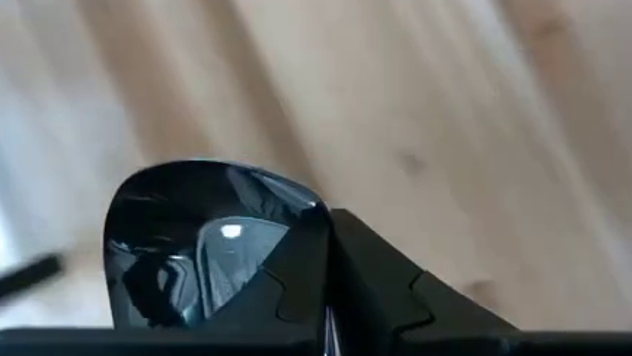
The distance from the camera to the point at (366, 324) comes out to eight centimetres.
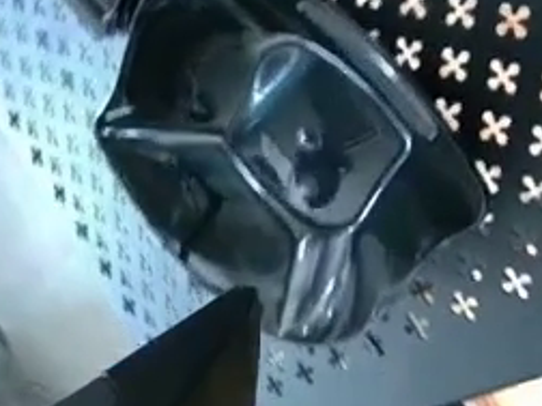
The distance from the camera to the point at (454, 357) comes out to sixteen centimetres.
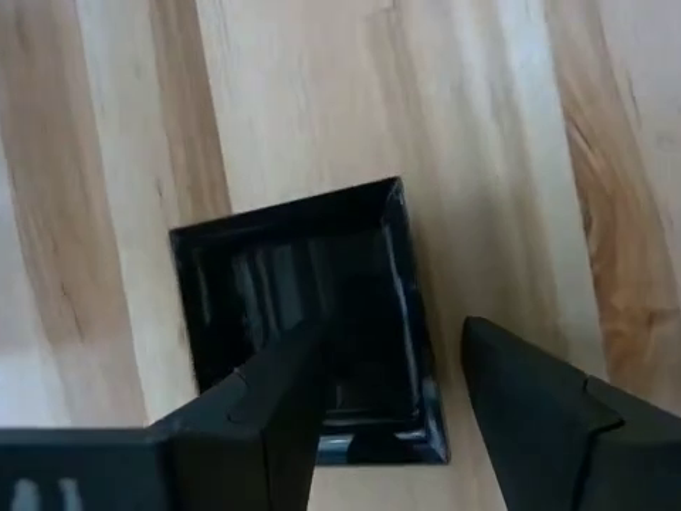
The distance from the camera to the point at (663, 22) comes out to nine centimetres.
